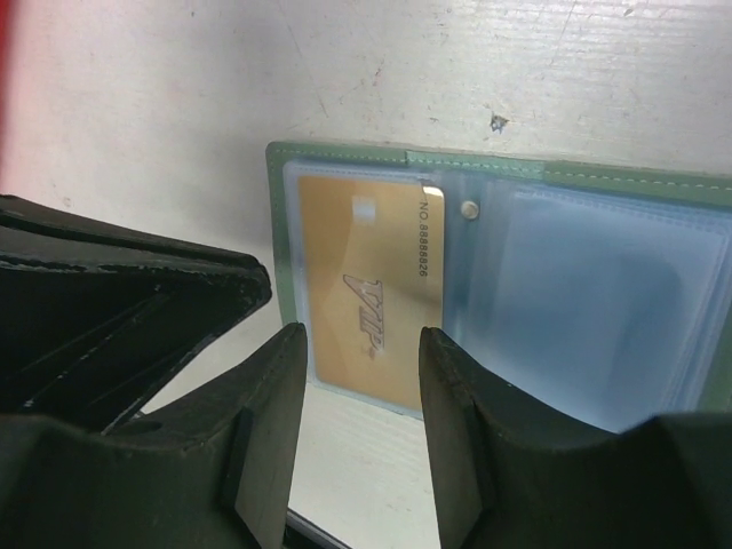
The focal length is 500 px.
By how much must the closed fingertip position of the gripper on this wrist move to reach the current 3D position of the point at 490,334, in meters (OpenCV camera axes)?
(0.042, 0.002, 0.013)

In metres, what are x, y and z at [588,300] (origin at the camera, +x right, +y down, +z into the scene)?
(0.064, 0.007, 0.142)

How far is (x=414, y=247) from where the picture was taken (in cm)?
16.4

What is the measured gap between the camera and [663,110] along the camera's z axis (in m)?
0.120

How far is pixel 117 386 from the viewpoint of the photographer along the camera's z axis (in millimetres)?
148

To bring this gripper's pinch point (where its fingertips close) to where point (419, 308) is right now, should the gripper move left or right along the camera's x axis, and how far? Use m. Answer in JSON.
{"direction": "right", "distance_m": 0.020}

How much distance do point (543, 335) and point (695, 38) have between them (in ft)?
0.284

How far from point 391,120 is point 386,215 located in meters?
0.031

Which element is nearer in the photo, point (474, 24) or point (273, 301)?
point (474, 24)

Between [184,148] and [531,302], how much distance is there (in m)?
0.160

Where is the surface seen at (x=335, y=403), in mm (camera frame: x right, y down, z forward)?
(-13, 58, 224)

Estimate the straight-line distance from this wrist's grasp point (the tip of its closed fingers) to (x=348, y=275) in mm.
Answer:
37

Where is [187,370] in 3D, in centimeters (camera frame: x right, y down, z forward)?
(-10.2, 5.4, 28.3)

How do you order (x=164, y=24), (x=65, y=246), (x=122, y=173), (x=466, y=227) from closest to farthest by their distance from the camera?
(x=65, y=246)
(x=466, y=227)
(x=164, y=24)
(x=122, y=173)

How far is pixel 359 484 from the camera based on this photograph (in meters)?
0.236

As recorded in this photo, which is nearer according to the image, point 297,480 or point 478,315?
point 478,315

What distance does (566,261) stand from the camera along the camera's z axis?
142 mm

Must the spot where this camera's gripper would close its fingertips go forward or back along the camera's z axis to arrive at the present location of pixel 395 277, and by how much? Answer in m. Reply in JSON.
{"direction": "forward", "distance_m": 0.022}

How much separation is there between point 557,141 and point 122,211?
8.64 inches

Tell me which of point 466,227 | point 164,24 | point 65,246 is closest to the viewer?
point 65,246

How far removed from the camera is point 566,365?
15.2cm

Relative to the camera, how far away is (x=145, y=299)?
0.471ft

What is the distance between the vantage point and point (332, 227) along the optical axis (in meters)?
0.176

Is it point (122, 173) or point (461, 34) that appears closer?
point (461, 34)

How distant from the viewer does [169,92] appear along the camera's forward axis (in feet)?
0.689

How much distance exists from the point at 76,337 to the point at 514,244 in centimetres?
12.7

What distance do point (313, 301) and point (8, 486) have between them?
0.541ft
